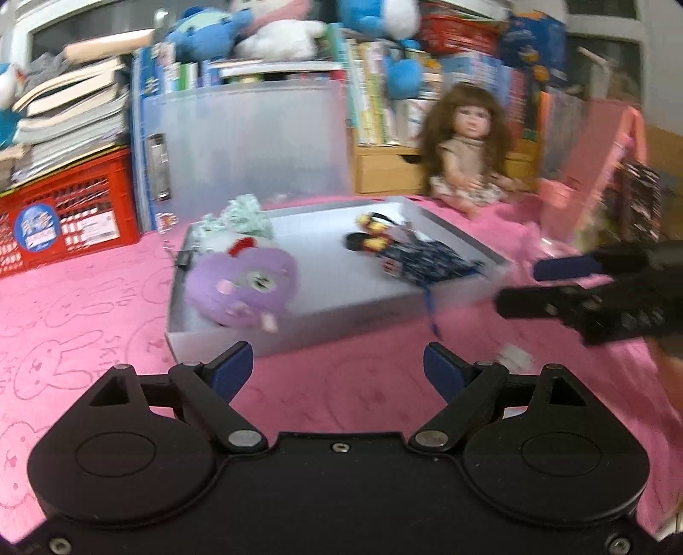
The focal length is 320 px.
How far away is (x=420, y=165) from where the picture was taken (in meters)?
0.570

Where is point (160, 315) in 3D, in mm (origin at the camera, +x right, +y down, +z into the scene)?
(-164, 43, 257)

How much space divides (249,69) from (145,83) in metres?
0.166

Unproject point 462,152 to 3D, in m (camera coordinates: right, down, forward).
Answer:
(0.213, -0.203, 0.503)

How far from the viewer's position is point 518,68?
596 mm

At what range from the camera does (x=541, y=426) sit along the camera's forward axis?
56mm

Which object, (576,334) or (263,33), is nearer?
(576,334)

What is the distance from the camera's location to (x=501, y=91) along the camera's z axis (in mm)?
610

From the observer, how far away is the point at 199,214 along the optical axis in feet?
1.433

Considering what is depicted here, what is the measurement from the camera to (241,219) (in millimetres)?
334

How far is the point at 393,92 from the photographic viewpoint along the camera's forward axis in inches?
20.86

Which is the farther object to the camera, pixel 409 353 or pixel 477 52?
pixel 477 52

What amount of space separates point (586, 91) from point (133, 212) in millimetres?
1133

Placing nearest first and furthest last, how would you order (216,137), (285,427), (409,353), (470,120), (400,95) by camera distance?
(285,427) → (409,353) → (216,137) → (470,120) → (400,95)

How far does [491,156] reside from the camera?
1.679ft

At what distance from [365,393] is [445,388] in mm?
92

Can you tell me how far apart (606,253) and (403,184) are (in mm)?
439

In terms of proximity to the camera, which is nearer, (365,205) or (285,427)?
(285,427)

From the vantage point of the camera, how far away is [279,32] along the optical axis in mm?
445

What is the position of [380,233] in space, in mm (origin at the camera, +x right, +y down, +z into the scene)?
(47, -41, 366)

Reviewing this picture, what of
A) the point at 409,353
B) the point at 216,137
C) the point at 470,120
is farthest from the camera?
the point at 470,120

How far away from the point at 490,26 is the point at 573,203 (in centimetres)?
52.2

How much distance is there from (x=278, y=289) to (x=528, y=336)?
0.207 metres
